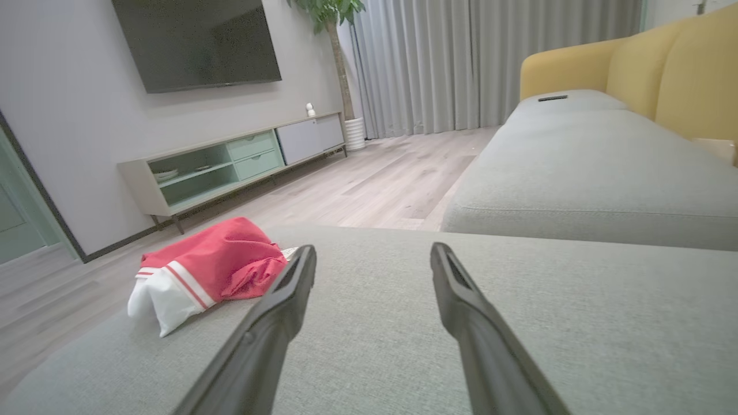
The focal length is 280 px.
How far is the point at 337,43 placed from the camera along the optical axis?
10.184 ft

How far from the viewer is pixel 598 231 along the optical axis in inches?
18.88

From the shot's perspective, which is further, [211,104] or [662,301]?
[211,104]

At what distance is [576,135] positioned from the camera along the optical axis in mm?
813

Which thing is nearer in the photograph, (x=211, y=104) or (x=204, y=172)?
(x=204, y=172)

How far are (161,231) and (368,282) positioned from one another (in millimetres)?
2169

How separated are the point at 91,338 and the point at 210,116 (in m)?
2.331

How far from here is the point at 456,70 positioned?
3300 mm

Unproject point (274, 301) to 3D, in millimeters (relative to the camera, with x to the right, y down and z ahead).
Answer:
(-28, 21, 83)

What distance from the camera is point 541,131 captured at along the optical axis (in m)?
0.938

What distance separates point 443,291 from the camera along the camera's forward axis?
0.290ft

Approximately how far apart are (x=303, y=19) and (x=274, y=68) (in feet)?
2.754

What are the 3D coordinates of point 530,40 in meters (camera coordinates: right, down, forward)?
(1.664, -1.972, 2.860)

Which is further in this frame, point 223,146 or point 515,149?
point 223,146

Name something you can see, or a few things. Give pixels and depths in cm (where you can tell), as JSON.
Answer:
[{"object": "dark wall screen", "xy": [196, 40], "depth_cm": 199.9}, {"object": "plant", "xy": [328, 11]}, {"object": "low cabinet", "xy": [230, 167], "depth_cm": 210.6}]

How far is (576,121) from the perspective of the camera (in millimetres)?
997

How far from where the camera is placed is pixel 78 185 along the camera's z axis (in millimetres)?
1597

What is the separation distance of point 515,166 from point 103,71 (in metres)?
2.315
